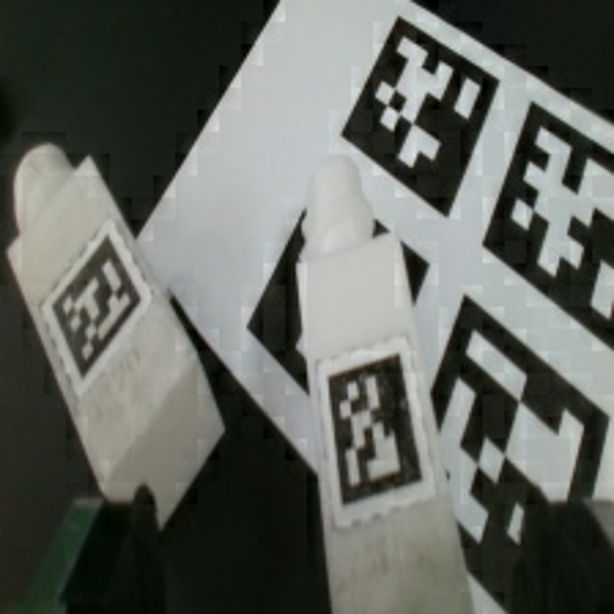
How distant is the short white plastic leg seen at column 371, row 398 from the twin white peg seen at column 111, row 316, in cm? Approximately 7.5 centimeters.
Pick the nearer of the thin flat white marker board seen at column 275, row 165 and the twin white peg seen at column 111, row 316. The nearer one is the twin white peg.
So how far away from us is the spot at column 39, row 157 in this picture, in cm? Roughly 15.2 centimeters from the viewpoint.
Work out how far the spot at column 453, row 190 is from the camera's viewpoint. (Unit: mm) Around 165 millimeters.
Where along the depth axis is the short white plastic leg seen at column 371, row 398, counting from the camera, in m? Roughly 0.111 meters.
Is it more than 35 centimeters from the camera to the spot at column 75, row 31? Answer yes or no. no
